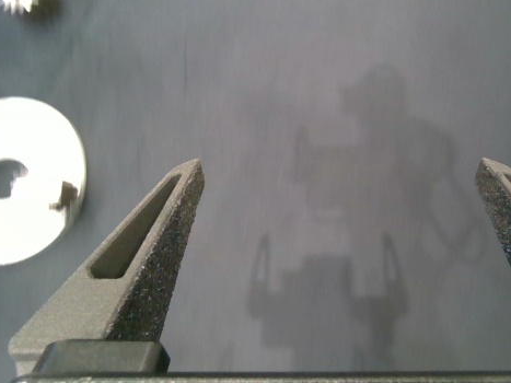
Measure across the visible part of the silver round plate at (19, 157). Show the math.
True size ≈ 15.4 cm
Edge pixels: (19, 97), (19, 260)
Size in the image = 260 - 97 = 163 px
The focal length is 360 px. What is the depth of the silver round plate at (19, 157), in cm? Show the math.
Depth = focal length × true size / size in the image = 360 × 15.4 / 163 = 34.0 cm
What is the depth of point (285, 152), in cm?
32.4
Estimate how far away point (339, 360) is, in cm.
29.1
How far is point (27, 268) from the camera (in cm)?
31.1
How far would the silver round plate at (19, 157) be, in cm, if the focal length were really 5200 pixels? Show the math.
Depth = focal length × true size / size in the image = 5200 × 15.4 / 163 = 491.3 cm
